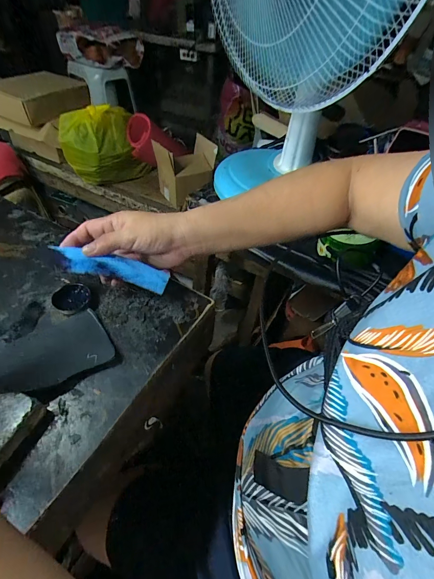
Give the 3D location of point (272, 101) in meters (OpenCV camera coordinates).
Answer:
(0.095, -0.315, 0.528)

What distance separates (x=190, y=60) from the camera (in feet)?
5.761

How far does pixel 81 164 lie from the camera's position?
95.9 centimetres

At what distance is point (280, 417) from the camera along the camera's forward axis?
0.305 meters

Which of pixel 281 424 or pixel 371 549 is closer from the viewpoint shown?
pixel 371 549

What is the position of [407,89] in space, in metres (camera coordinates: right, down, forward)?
(0.617, -0.641, 1.012)

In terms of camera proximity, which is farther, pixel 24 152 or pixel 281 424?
pixel 24 152

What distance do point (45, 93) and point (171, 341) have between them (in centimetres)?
110.8

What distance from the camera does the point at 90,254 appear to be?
327mm

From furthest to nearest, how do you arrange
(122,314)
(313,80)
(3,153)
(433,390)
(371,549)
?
1. (3,153)
2. (313,80)
3. (122,314)
4. (433,390)
5. (371,549)

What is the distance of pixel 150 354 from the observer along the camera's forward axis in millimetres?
300

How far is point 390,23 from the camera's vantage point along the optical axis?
1.220ft

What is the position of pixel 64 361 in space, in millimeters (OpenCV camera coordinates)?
(-149, 71, 285)

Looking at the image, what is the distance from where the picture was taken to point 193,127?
2.184 metres

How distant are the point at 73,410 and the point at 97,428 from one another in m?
0.030

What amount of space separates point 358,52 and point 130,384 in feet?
1.568

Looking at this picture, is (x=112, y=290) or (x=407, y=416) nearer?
(x=407, y=416)

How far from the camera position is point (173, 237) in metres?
0.336

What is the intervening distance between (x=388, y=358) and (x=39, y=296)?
0.364m

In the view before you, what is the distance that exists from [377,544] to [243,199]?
326 millimetres

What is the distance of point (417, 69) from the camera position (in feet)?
4.213

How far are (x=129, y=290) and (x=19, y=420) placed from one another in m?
0.171

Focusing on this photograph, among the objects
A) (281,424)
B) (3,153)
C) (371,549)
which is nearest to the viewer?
(371,549)
